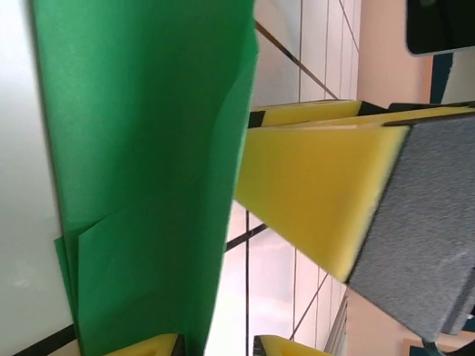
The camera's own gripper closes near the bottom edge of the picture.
Query: on the wrist cam picture how far up or down is the green paper sheet located at <146, 77> from where the fingers aim
Result: Up 6.4 cm
Query: Looking at this frame, should the TCP go left to align with the green paper sheet located at <146, 77>? True or false?
Result: True
Query: Question for the scene: gripper goes 1.3 cm ahead in its facing direction — is the green paper sheet located at <146, 77> still beyond it? True or false?
Result: True
